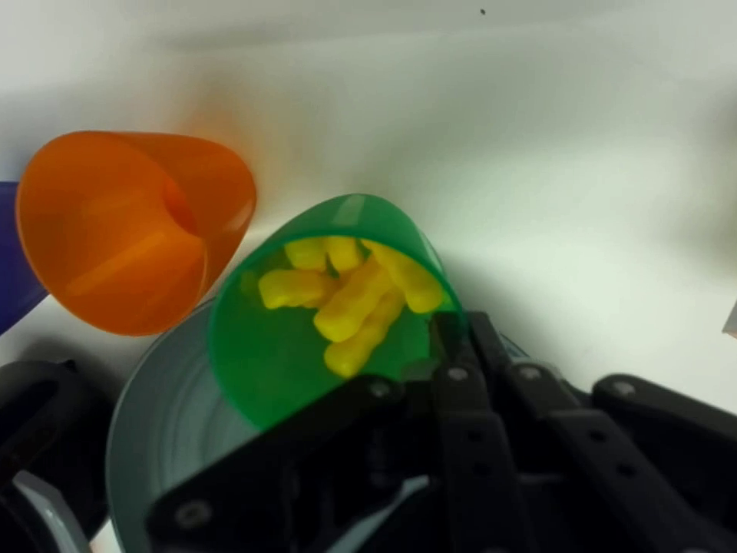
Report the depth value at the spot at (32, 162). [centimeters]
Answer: 19.8
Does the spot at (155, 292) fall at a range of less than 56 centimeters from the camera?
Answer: yes
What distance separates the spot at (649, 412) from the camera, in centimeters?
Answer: 11.3
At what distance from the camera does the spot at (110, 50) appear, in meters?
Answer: 0.262
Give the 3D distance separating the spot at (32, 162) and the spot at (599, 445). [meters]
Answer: 0.201
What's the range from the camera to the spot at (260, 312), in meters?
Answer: 0.189
